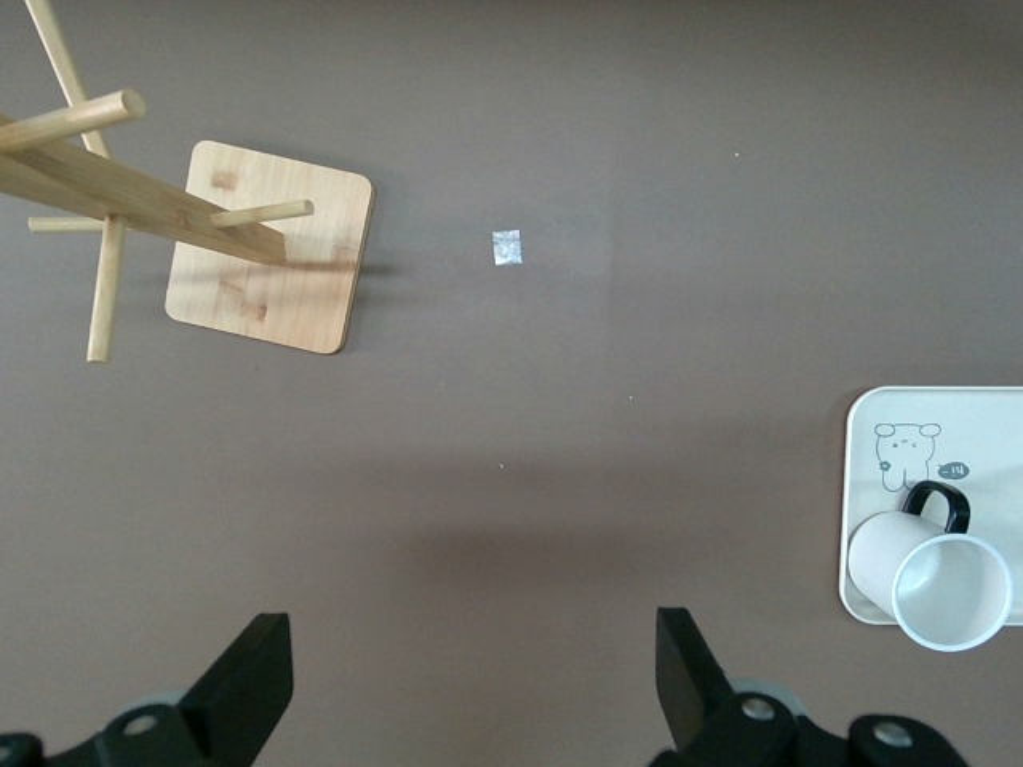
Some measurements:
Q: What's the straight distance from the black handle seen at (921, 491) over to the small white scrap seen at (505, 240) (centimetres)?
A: 42.5
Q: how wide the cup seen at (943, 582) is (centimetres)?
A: 9.1
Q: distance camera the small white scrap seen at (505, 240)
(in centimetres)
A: 54.6
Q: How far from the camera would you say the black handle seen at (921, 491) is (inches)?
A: 21.1
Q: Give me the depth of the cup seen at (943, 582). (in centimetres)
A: 54.9
